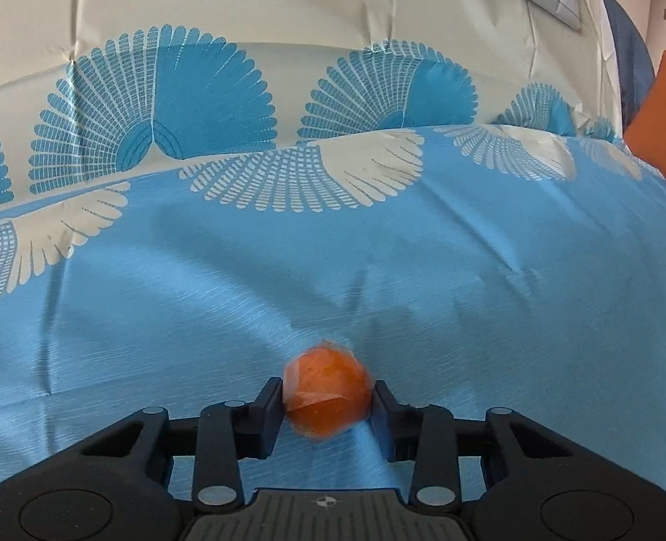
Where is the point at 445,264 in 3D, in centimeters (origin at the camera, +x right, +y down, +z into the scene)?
(7.8, -0.5, 25.1)

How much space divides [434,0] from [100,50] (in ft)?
1.335

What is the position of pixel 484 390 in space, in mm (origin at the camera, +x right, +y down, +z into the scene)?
(79, 61, 173)

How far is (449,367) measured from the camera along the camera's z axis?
0.602ft

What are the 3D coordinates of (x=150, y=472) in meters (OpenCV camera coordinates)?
(-0.038, 0.042, 0.062)

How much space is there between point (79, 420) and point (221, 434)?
12.2cm

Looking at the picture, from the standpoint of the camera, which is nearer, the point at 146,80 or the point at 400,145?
the point at 146,80

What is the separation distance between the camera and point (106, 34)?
0.263m

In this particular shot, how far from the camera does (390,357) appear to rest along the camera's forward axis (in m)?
0.185

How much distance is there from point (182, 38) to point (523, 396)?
41.5 cm

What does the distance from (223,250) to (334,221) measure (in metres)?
0.088

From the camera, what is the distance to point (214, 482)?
5.8cm

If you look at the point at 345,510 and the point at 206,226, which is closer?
the point at 345,510

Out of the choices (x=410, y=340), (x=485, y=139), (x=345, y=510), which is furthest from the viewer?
(x=485, y=139)

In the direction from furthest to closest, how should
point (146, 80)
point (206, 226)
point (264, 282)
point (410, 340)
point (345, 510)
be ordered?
point (146, 80) → point (206, 226) → point (264, 282) → point (410, 340) → point (345, 510)

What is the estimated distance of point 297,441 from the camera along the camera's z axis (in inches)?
5.82

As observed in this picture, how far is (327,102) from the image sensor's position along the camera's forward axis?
40.0 cm

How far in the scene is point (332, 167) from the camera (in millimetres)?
352

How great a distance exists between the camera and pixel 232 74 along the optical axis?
1.120 feet

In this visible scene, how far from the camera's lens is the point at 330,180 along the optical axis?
0.335m

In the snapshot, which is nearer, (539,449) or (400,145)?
(539,449)

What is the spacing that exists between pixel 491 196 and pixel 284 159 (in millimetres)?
209

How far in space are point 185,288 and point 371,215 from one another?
153 mm
